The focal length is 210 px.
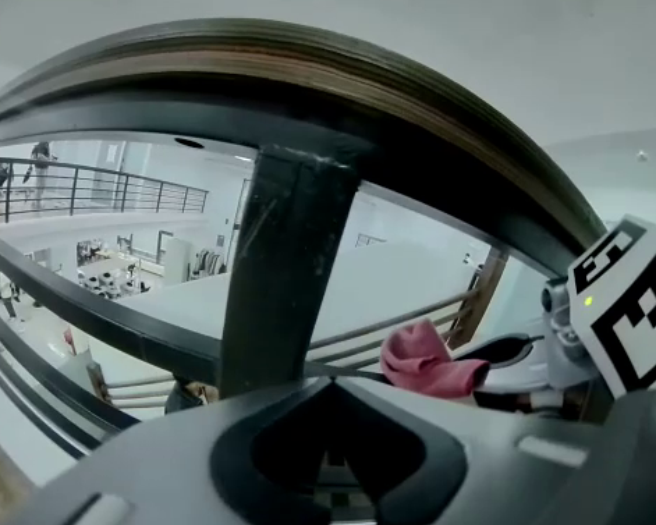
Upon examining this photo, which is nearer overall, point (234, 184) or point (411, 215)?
point (411, 215)

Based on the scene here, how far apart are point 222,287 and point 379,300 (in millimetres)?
1230

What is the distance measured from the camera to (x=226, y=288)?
1.53m

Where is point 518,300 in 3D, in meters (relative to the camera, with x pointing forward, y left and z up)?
(2.564, -2.977, -0.539)

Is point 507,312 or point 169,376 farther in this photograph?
point 507,312

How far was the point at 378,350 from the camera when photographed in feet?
5.44

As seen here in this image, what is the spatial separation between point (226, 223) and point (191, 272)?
6.438 feet

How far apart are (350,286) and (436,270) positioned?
72.1cm

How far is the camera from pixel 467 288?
1.62 metres

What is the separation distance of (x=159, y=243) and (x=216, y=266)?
240.5cm

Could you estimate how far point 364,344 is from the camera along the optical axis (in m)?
1.64

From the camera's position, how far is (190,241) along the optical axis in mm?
6504

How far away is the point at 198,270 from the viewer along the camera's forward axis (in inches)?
240.01

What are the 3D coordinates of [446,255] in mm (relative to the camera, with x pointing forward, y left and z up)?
(1575, -961, 67)

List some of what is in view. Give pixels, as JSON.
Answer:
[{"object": "cloth", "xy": [428, 362]}, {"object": "black post", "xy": [282, 270]}]

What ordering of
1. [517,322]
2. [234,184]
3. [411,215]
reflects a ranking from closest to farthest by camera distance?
1. [517,322]
2. [411,215]
3. [234,184]

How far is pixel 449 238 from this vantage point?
258.0 cm

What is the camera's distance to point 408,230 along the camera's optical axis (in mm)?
3815
